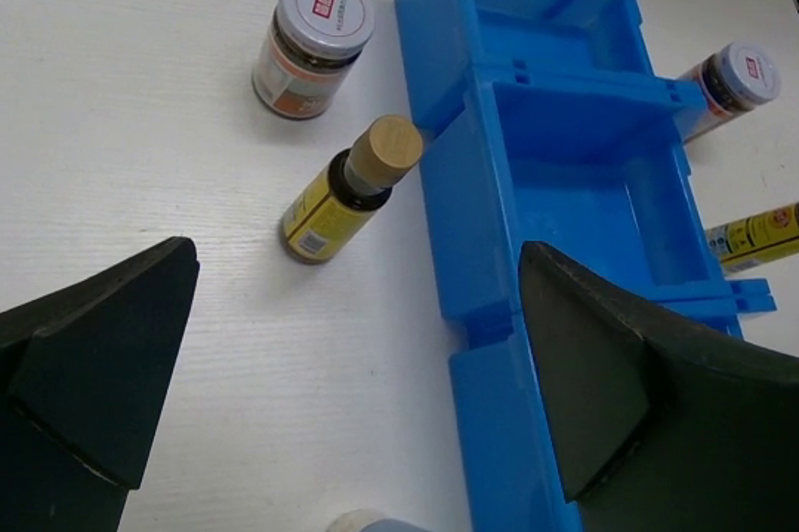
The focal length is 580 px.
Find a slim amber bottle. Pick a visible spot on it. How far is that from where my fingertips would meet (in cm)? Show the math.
Where the fingertips would meet: at (354, 252), depth ~ 14.9 cm
Slim amber bottle: at (765, 237), depth ~ 46.5 cm
Ahead = object depth - fingertip depth = 46.5 - 14.9 = 31.6 cm
Right of the fingertips ~ 32.2 cm
Down from the fingertips ~ 2.4 cm
Total distance = sqrt(ahead**2 + right**2 + down**2) = sqrt(31.6**2 + 32.2**2 + 2.4**2) = 45.2 cm
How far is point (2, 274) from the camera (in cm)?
32.5
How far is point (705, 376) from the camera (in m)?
0.065
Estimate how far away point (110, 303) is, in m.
0.104
